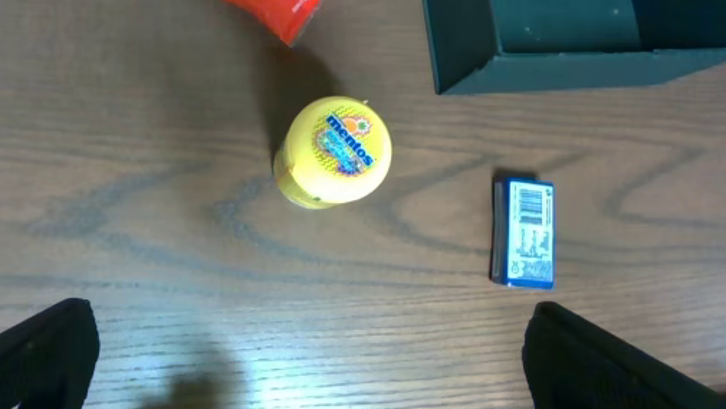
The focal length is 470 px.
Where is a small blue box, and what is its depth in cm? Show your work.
Pixel: (525, 196)
Opposite edges: (522, 179), (522, 287)
Apparent size = 287 - 179 = 108 px
Real size ≈ 7.5 cm
Depth = focal length · real size / apparent size = 470 · 7.5 / 108 = 32.6 cm
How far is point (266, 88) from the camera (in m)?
0.335
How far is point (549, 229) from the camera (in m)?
0.332
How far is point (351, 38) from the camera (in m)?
0.353
